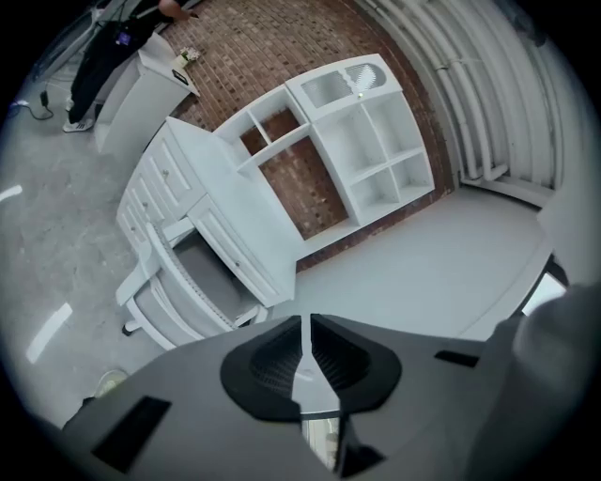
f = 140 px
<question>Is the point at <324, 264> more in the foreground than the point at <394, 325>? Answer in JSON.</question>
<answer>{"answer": false}</answer>
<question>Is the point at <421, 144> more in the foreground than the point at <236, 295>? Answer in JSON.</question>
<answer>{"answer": true}</answer>
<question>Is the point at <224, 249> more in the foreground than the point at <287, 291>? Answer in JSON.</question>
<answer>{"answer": true}</answer>
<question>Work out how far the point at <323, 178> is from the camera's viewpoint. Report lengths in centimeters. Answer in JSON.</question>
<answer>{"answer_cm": 104.6}</answer>
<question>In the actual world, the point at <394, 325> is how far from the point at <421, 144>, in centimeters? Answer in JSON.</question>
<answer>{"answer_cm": 109.9}</answer>
